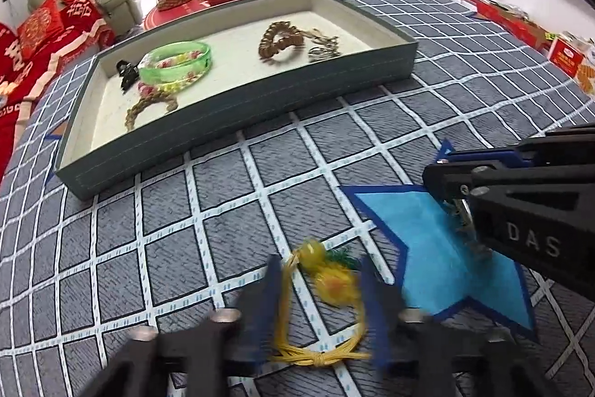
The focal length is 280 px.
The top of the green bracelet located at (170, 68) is 3.0 cm above the tabletop.
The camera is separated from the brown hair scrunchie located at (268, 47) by 22.5 cm.
